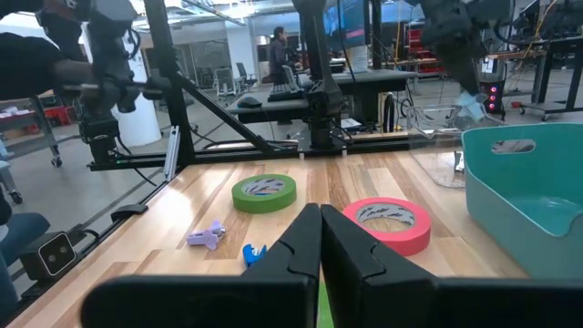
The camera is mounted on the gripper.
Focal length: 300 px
**Question:** If the arm slides the green tape roll at (264,194) to the right in the image, does that move it away from or toward the pink tape roll at (407,241)?
A. toward
B. away from
**Answer:** A.

**Question:** With the camera held level facing north, which way from centre lies the pink tape roll at (407,241), east or west?
A. east
B. west
**Answer:** A.

